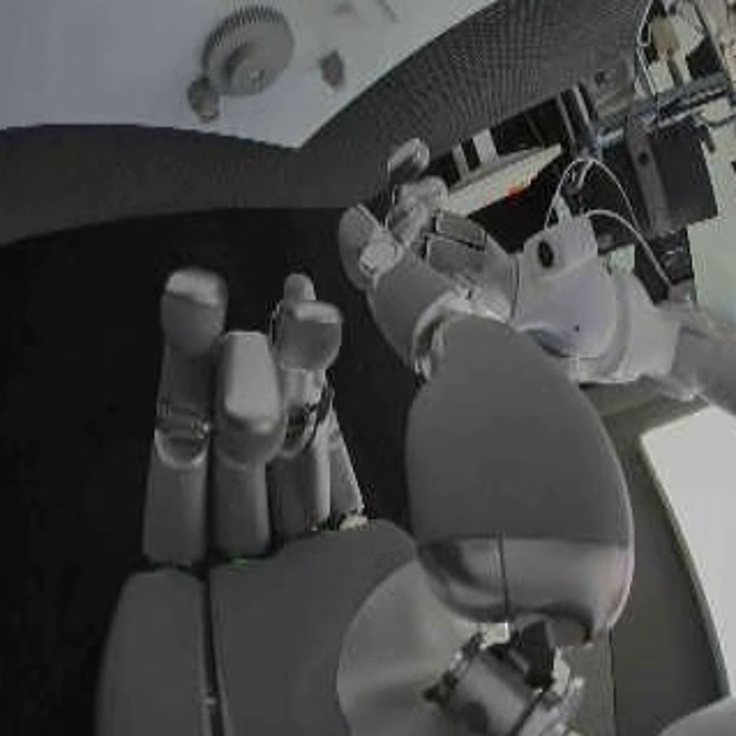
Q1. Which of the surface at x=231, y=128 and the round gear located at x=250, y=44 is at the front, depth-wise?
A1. the round gear located at x=250, y=44

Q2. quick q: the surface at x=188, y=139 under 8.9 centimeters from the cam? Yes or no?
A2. no

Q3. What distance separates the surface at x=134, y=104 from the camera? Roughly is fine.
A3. around 14 centimeters

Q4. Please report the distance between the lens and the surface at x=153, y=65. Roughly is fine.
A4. around 12 centimeters

